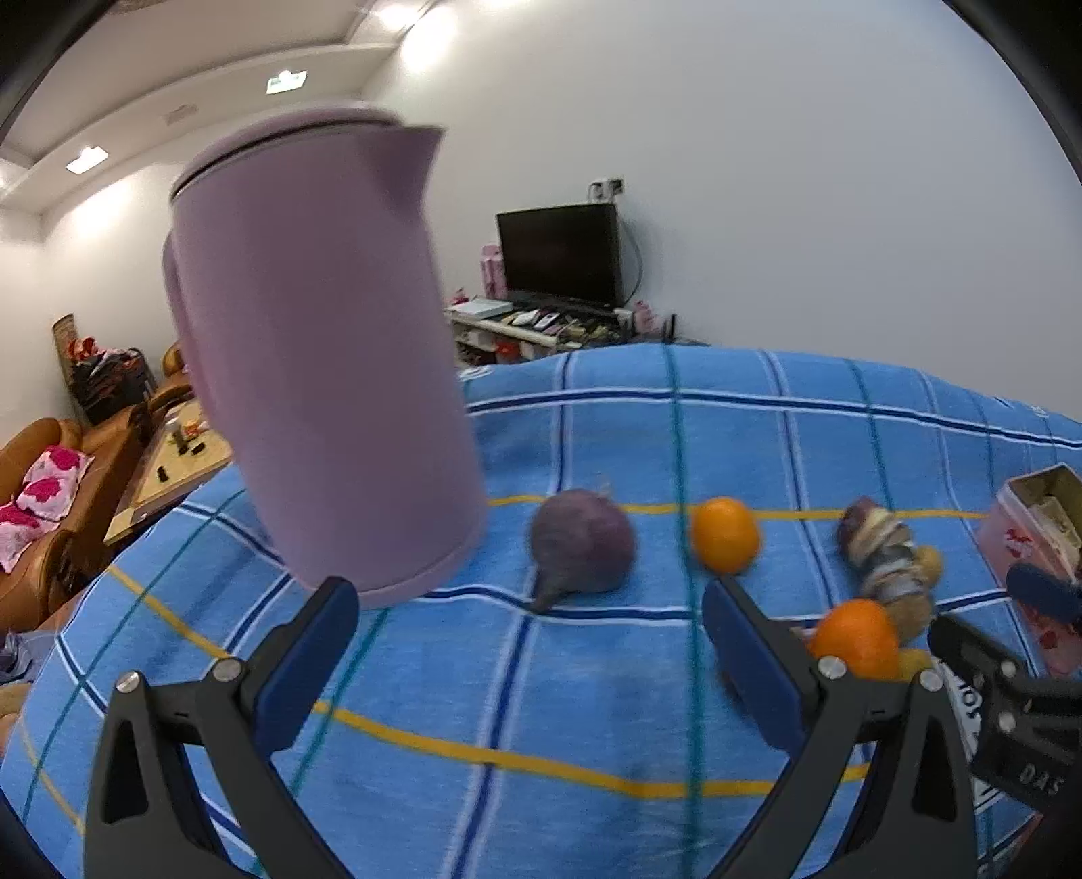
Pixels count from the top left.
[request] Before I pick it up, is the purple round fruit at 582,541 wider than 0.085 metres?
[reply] no
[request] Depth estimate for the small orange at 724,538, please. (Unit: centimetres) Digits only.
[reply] 18
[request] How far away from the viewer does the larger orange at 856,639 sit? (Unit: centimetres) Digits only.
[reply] 11
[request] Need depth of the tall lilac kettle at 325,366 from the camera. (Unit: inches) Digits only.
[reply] 6
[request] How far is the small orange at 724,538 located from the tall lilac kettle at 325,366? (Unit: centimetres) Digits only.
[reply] 19
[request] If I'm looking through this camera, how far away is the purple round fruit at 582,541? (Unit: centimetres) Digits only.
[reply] 17
